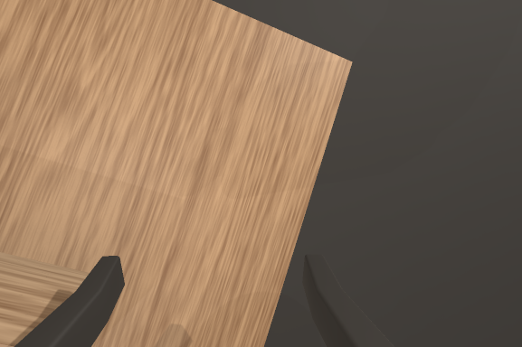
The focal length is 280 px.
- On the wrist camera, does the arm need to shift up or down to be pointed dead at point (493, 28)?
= up
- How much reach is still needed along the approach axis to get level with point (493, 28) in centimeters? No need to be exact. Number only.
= 14
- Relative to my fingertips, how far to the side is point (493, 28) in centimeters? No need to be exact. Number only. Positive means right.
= 21
